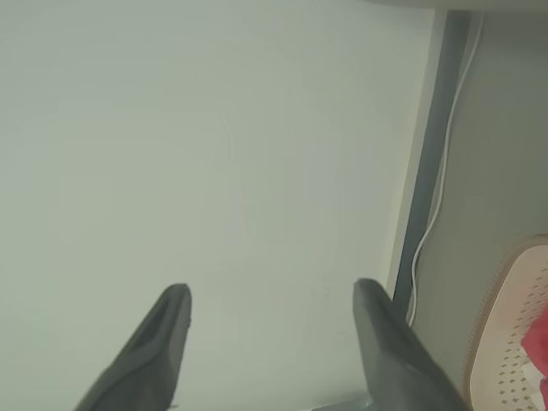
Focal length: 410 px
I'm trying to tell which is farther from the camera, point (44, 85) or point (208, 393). Point (208, 393).
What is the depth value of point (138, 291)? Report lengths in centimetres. ~80.5 centimeters.
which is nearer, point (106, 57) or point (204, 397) Point (106, 57).
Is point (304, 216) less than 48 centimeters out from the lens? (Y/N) N.
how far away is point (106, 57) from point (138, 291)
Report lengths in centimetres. ~43.3 centimeters.
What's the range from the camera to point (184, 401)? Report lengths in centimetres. ~95.5 centimeters.
